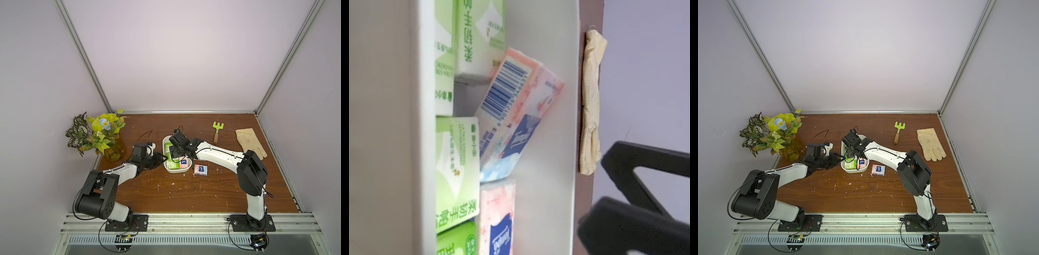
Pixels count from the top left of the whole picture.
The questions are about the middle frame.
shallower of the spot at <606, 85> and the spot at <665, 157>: The spot at <665, 157>
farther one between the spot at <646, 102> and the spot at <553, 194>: The spot at <646, 102>
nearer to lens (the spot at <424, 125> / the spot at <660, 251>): The spot at <424, 125>
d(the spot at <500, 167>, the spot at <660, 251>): 110 mm
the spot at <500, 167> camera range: 198 mm
